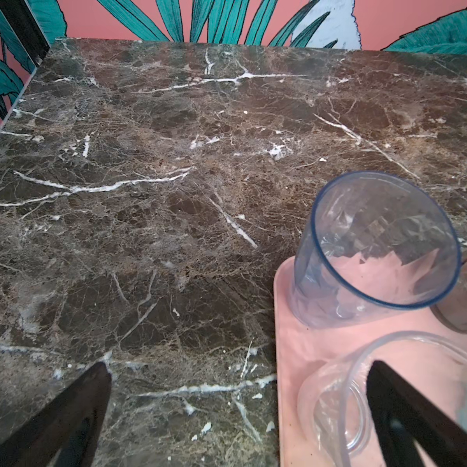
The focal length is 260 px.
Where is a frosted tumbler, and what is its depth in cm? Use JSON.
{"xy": [392, 221], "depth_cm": 17.8}
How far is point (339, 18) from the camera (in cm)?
46.0
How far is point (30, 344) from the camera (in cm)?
25.2
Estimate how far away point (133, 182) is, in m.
0.340
